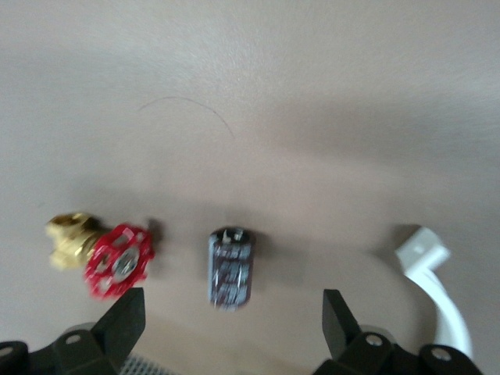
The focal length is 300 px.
Measured from the camera, the red-wheeled brass valve near (109, 258) is 18 centimeters away.
To reach the red-wheeled brass valve near (109, 258), the hand has to go left.
Aligning the fingers with the red-wheeled brass valve near (109, 258), as seen in the wrist camera, takes a vertical move of 2 centimeters up.
